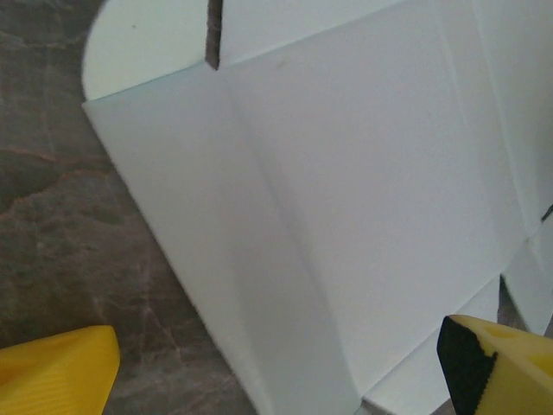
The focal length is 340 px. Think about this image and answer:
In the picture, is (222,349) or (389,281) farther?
(389,281)

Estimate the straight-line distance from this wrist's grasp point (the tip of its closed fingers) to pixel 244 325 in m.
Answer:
0.027

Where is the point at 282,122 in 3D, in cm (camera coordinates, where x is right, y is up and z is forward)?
(0.3, 3.0, 12.0)

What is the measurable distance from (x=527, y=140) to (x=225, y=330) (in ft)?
0.662

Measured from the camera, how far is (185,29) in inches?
4.06

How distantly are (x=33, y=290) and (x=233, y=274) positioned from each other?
5.6 cm

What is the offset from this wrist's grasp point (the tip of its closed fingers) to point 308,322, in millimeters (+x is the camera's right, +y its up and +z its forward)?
(12, -9, 36)

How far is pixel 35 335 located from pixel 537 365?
0.117m

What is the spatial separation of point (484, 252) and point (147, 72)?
7.24 inches

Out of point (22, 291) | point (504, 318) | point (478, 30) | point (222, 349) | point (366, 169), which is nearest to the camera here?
point (22, 291)

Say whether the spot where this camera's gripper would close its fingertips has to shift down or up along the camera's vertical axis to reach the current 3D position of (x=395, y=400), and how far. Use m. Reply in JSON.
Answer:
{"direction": "down", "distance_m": 0.054}

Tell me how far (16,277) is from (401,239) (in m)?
0.139

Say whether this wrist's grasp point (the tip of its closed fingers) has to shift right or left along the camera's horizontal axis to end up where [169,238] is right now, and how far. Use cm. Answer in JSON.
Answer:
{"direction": "left", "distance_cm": 3.3}

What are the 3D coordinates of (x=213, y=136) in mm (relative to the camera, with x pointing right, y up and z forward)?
(-19, 23, 109)

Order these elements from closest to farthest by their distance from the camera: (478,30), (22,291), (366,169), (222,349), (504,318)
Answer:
(22,291), (222,349), (366,169), (478,30), (504,318)

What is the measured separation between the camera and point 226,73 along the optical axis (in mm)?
110

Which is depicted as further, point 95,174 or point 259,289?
point 259,289

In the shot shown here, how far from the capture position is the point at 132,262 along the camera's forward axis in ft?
0.327

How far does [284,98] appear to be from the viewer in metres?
0.120

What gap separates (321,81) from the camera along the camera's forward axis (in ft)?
0.418

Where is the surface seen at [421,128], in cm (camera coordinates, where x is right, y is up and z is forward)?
(6.8, 3.6, 15.4)

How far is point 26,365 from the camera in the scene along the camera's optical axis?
71mm

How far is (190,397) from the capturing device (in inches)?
4.32

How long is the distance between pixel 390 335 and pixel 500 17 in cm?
17.4

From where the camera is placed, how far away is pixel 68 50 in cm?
8.9

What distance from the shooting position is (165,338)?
0.105m
